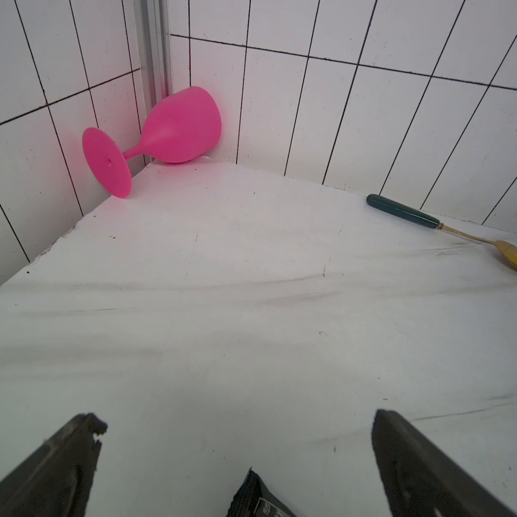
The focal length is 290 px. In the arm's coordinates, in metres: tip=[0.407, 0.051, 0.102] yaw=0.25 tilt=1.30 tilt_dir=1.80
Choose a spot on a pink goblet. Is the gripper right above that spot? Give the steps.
Pink goblet: at (158, 134)
Going straight down, the gripper lands at: (208, 493)
Offset right in the picture ≈ -0.080 m
Offset up in the picture ≈ 0.346 m
Picture right, in the arm's axes = (cos(yaw), sin(yaw)) = (cos(0.25), sin(0.25)) = (0.969, 0.247)
Picture up, in the arm's axes = (-sin(yaw), cos(yaw)) = (-0.247, 0.969)
Move = offset right × picture right + offset up × picture up = -0.080 × (0.969, 0.247) + 0.346 × (-0.247, 0.969) = (-0.163, 0.316) m
Target = tip + move = (0.407, 0.051) + (-0.163, 0.316) = (0.244, 0.367) m
Length of the move = √((-0.163)² + 0.316²) = 0.356 m
Lined up (within 0.02 m)? 0.356 ≥ 0.02, so no
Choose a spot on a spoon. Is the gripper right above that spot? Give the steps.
Spoon: at (449, 232)
Going straight down, the gripper lands at: (208, 493)
Offset right in the picture ≈ 0.295 m
Offset up in the picture ≈ 0.255 m
Picture right, in the arm's axes = (cos(yaw), sin(yaw)) = (cos(0.25), sin(0.25)) = (0.969, 0.247)
Picture up, in the arm's axes = (-sin(yaw), cos(yaw)) = (-0.247, 0.969)
Move = offset right × picture right + offset up × picture up = 0.295 × (0.969, 0.247) + 0.255 × (-0.247, 0.969) = (0.223, 0.320) m
Target = tip + move = (0.407, 0.051) + (0.223, 0.320) = (0.630, 0.371) m
Length of the move = √(0.223² + 0.320²) = 0.390 m
Lined up (within 0.02 m)? 0.390 ≥ 0.02, so no
